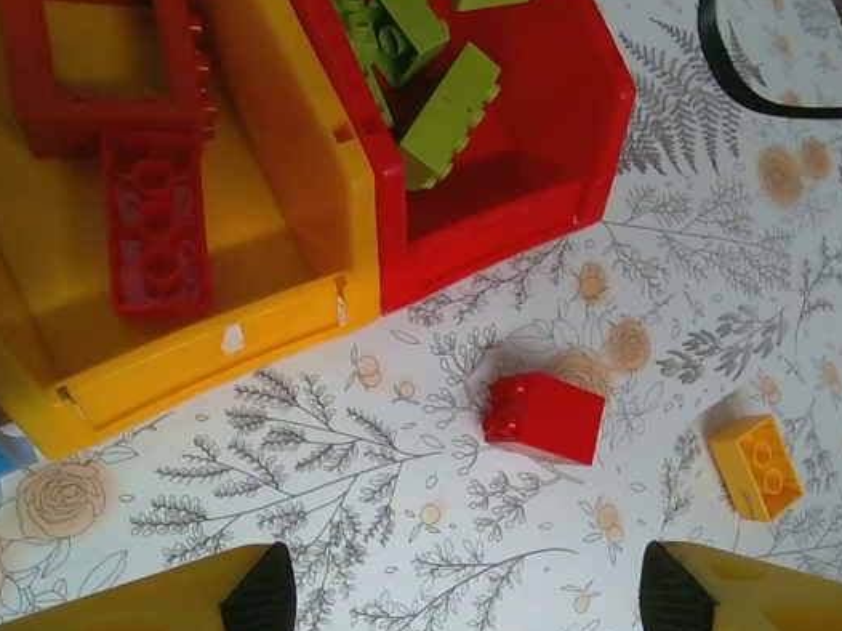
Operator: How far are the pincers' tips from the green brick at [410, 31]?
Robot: Measured at the fingertips, my distance to the green brick at [410, 31] is 9.3 in.
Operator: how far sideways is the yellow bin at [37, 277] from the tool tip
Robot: The lateral offset of the yellow bin from the gripper fingertips is 5.9 in left.
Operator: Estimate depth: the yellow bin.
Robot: The distance between the lens and the yellow bin is 8.6 in.
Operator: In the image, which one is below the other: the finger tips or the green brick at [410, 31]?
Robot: The finger tips appear below the green brick at [410, 31] in the image.
